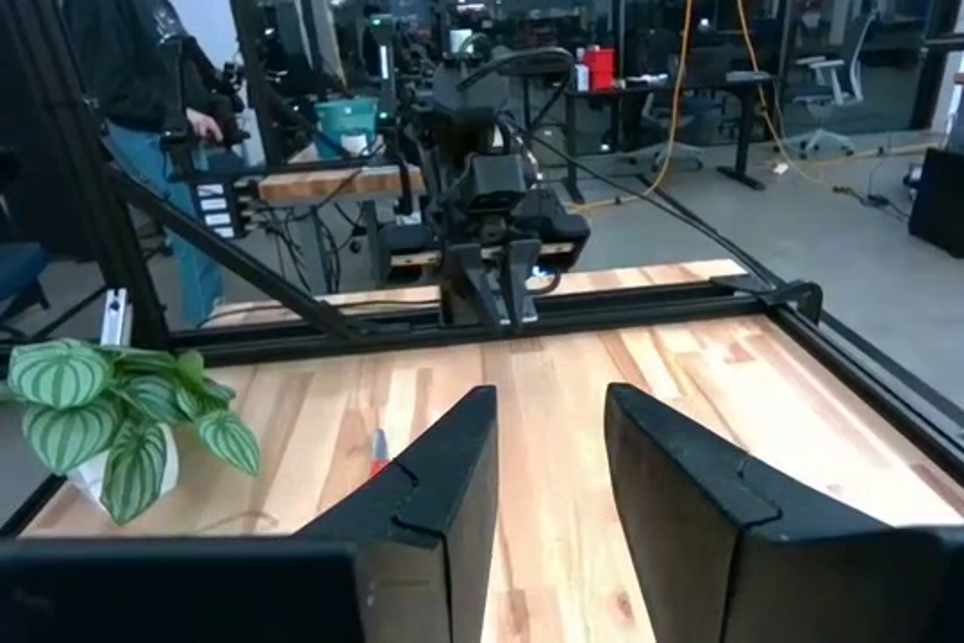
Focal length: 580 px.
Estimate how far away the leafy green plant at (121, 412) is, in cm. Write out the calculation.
Real size: about 12.0 cm
Opposite edges: (98, 347), (154, 501)
Size in pixels = sqrt((154 - 98)^2 + (501 - 347)^2) = 164 px
Distance = focal length * real size / size in pixels = 580 * 12.0 / 164 = 42.4 cm
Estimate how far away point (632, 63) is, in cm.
426.6
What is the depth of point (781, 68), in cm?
475.1
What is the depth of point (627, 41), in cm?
421.2
